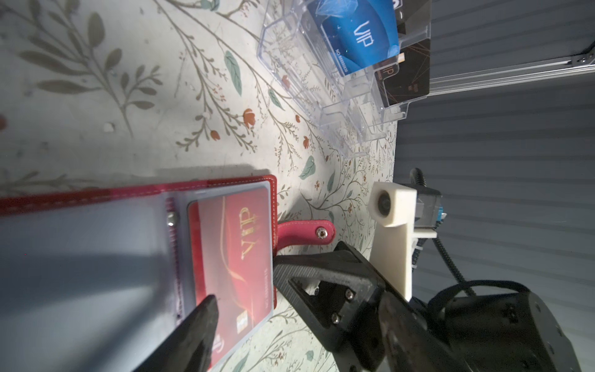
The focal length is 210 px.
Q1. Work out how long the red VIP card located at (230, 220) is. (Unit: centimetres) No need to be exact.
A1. 8cm

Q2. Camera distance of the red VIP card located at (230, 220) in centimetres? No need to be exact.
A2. 11cm

